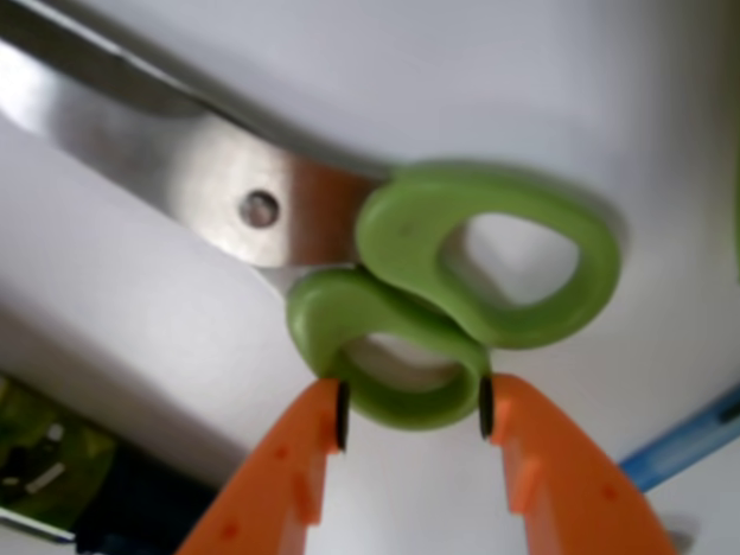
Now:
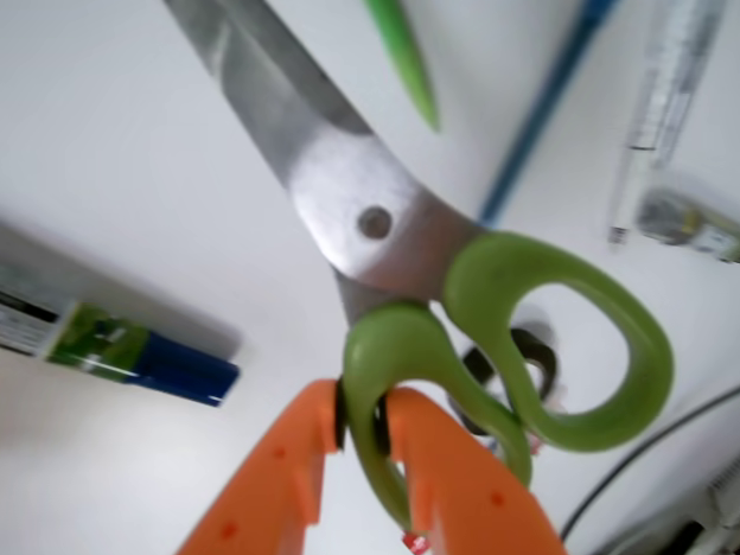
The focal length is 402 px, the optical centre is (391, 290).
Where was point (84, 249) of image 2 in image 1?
[34, 303]
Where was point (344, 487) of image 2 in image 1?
out of view
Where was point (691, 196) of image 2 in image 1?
out of view
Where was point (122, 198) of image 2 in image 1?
[121, 242]
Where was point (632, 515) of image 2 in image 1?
out of view
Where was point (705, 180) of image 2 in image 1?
out of view
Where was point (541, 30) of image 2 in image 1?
out of view
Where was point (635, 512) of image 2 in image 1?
out of view
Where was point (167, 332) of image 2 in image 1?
[153, 441]
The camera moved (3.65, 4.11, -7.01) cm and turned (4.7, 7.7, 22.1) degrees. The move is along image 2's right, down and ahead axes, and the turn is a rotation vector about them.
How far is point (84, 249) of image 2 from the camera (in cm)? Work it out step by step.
In image 1: (34, 303)
Lens distortion: small
Without the rotation = (34, 303) rotated by (-4.7, -7.7, -22.1) degrees = (-40, 507)
Shift in y = 507 - 249 = 258 px
Pixels from centre = 507 - 290 = 217 px
Depth = (focal length * move down - pixels from centre * move ahead) / shift = (402 * 4.11 - 217 * (-7.01)) / 258 = (1652.22 - (-1521.17)) / 258 = 3173.39 / 258 = 12.3 cm
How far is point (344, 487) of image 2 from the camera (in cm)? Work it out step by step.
In image 1: out of view, so can't triangulate
Estimated depth ≈ 22.3 cm
